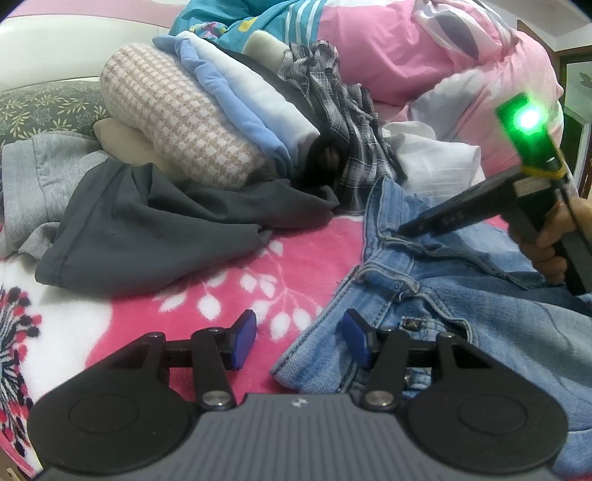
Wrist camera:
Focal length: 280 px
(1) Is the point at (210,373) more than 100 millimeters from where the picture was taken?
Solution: No.
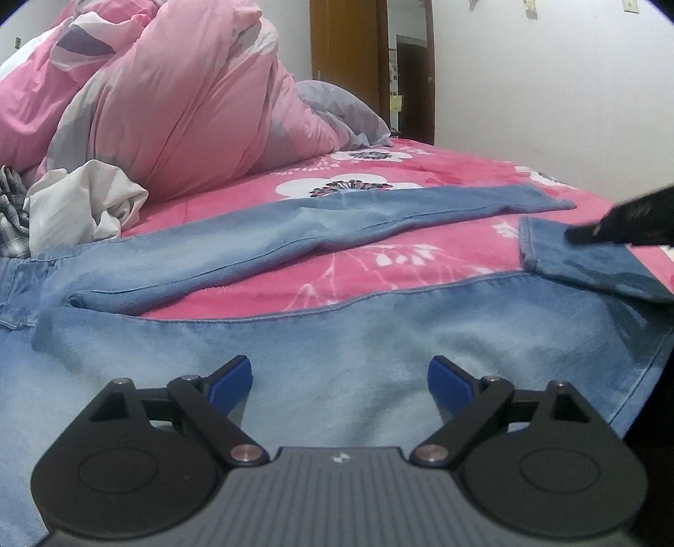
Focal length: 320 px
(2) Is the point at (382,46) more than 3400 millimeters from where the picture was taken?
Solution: No.
